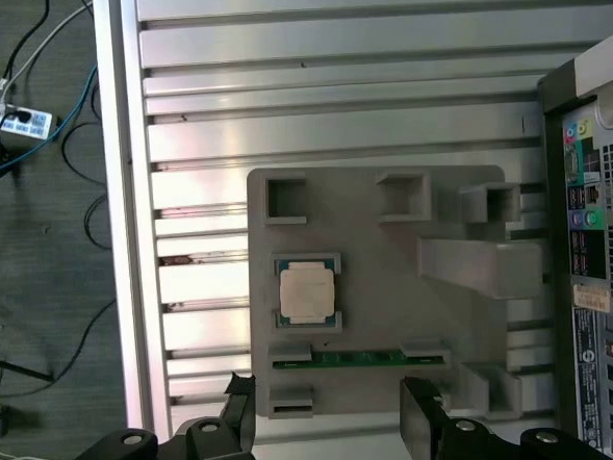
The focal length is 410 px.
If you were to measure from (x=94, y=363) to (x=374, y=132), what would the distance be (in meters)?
1.15

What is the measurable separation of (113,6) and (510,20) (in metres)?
0.34

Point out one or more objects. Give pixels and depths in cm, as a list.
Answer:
- green strip [361,358]: 33.4 cm
- cpu [307,292]: 32.9 cm
- grey holder tray [389,311]: 34.6 cm
- power strip [13,123]: 112.4 cm

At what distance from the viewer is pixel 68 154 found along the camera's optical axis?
1149mm

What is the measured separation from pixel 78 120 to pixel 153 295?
40.23 inches

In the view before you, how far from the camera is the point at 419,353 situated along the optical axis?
1.066 feet

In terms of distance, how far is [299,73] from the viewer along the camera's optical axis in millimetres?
350

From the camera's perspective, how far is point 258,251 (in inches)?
13.46

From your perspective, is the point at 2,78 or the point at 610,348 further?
the point at 2,78

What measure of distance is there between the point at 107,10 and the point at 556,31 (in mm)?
382

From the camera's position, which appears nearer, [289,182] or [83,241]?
[289,182]

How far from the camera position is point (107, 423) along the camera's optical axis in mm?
1168

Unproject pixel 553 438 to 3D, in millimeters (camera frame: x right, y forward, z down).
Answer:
(61, 100, 51)

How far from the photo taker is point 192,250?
0.35m

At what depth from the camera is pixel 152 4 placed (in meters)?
0.34

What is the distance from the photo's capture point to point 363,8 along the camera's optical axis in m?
0.35

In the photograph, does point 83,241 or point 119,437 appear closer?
point 119,437

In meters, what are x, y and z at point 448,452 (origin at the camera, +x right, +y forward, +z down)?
(0.034, 0.098, 0.054)
